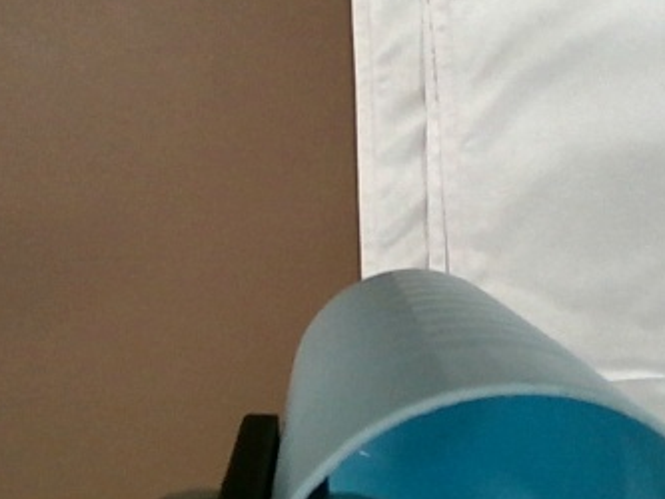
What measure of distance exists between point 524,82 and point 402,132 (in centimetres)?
7.9

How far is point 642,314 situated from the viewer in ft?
1.65

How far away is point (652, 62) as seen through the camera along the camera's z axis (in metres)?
0.46

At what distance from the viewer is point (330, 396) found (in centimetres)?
13.5

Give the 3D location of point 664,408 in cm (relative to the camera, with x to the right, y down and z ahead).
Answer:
(21.9, 10.4, 51.9)

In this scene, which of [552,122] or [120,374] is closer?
[552,122]

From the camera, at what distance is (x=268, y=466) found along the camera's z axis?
144 mm

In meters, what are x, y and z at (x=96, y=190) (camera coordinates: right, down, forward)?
(-0.146, -0.037, 0.479)

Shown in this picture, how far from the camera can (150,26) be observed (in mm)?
454

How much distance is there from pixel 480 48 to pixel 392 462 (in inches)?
12.51

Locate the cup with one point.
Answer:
(486, 402)

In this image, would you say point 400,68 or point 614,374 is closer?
point 400,68

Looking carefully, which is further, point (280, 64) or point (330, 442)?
point (280, 64)

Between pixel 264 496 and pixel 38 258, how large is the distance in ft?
1.30

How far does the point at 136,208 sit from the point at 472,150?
0.21m

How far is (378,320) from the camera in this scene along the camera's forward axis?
158mm

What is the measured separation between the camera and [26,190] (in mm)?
478

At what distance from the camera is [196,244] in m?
0.49
